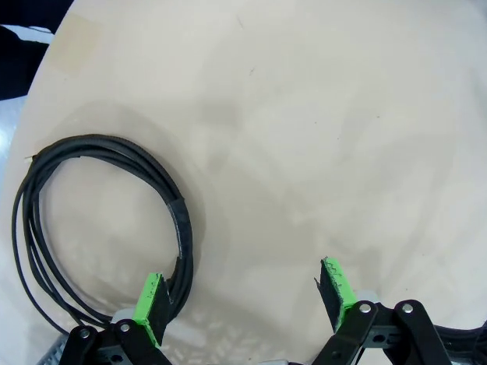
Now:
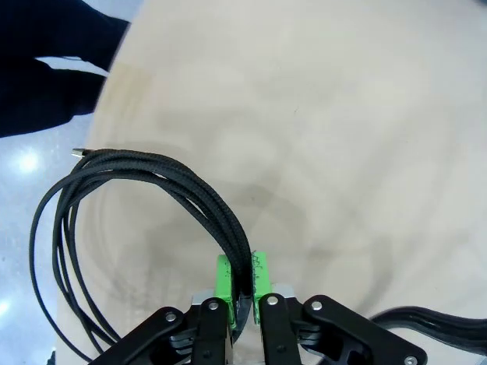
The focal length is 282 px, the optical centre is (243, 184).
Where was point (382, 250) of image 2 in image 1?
[349, 244]
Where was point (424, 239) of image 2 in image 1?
[395, 235]
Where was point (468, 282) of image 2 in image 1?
[439, 285]
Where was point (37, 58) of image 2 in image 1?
[5, 26]
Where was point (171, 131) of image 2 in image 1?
[120, 92]
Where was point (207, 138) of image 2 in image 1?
[159, 102]
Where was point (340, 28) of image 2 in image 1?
out of view
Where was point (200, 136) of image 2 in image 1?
[151, 99]
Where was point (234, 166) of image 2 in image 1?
[186, 136]
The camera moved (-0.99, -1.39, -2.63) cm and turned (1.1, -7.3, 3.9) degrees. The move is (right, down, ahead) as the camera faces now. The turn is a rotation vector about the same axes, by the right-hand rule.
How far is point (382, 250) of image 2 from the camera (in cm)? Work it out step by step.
In image 1: (349, 244)
Lens distortion: too large to triangulate
Estimated depth ≈ 22.8 cm
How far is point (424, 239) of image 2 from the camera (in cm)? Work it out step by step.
In image 1: (395, 235)
Lens distortion: too large to triangulate
Estimated depth ≈ 22.3 cm
